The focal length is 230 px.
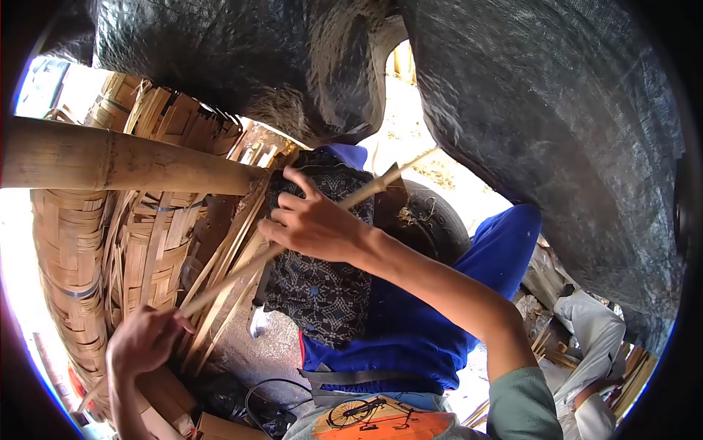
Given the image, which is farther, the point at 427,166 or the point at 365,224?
the point at 427,166

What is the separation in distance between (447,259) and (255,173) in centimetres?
61.4

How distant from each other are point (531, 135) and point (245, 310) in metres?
0.799

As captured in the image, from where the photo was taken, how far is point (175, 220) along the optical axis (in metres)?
0.430

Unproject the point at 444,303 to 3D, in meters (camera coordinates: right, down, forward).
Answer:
(0.122, 0.116, 0.247)

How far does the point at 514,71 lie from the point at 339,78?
0.406m

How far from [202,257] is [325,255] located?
1.897 ft

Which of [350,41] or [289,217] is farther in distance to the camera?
[350,41]

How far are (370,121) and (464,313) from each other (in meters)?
0.586

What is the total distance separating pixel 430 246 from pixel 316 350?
0.488 m

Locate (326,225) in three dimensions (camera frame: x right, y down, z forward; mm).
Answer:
(-23, 17, 254)

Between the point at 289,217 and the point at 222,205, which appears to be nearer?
the point at 289,217

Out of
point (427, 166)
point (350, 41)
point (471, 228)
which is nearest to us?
point (350, 41)

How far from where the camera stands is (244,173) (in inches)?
18.72

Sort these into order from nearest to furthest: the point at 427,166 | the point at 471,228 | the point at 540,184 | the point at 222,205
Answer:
the point at 540,184, the point at 222,205, the point at 471,228, the point at 427,166

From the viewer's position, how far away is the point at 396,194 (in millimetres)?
632

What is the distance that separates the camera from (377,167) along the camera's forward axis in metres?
1.101

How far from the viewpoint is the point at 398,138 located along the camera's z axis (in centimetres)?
105.4

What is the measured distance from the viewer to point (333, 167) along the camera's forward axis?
42.5cm

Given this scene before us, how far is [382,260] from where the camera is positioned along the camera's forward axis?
25.8 centimetres

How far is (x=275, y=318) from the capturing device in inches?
21.55

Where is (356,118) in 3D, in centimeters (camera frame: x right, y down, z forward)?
(2.8, -26.6, 61.5)

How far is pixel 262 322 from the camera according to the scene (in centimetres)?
55.7
